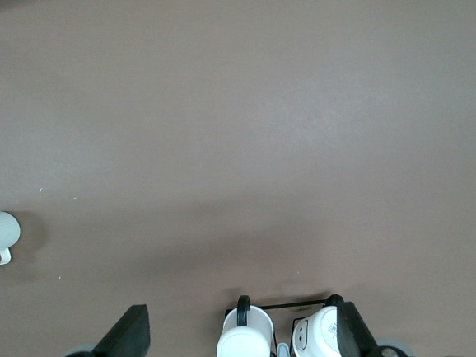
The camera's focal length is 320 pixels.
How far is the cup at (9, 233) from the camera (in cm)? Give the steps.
Real span: about 9.8 cm
Edges: (9, 214), (9, 261)
Span in the image = 261 - 214 = 47 px
Distance = focal length * real span / span in the image = 320 * 9.8 / 47 = 66.7 cm
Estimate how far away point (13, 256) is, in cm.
66.1
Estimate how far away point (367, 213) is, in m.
0.626
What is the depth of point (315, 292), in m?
0.651
